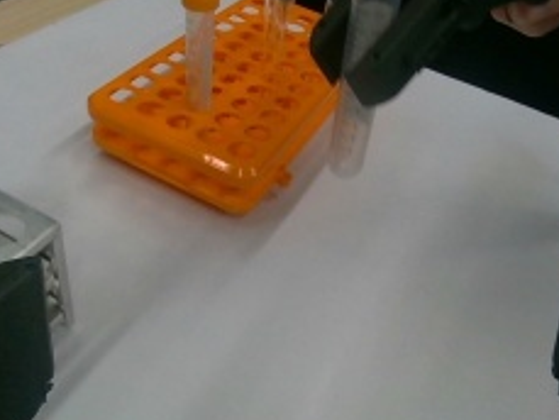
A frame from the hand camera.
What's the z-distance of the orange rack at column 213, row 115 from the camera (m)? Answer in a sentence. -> The orange rack at column 213, row 115 sits 0.347 m from the camera.
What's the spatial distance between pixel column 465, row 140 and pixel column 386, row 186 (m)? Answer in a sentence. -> The distance separating pixel column 465, row 140 and pixel column 386, row 186 is roughly 0.114 m.
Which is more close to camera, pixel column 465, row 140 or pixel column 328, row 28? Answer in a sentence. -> Of pixel column 465, row 140 and pixel column 328, row 28, the shallower in depth is pixel column 328, row 28.
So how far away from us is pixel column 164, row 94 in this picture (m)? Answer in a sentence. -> The picture puts pixel column 164, row 94 at a depth of 0.362 m.
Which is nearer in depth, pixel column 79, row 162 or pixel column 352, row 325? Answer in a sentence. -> In the depth comparison of pixel column 79, row 162 and pixel column 352, row 325, the closer one is pixel column 352, row 325.
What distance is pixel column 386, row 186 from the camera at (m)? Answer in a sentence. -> As far as I can tell, pixel column 386, row 186 is 0.408 m from the camera.
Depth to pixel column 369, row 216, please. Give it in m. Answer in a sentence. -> The distance between the lens and pixel column 369, row 216 is 0.381 m.
